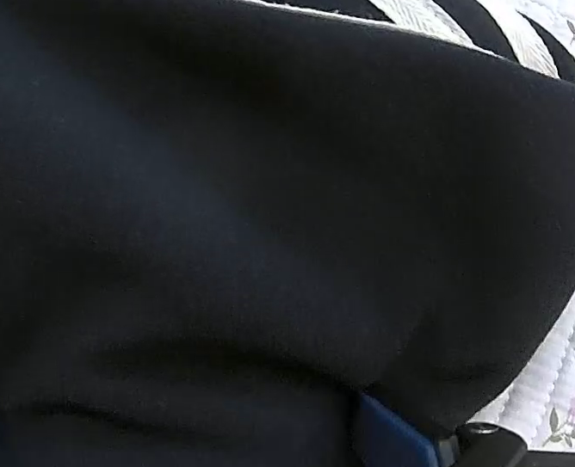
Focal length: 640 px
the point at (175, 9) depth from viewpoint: 5.4 in
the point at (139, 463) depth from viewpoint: 5.6 in
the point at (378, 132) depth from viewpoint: 5.6 in
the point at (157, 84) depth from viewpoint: 5.7 in
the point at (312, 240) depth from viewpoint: 5.9 in
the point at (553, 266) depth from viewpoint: 5.8 in
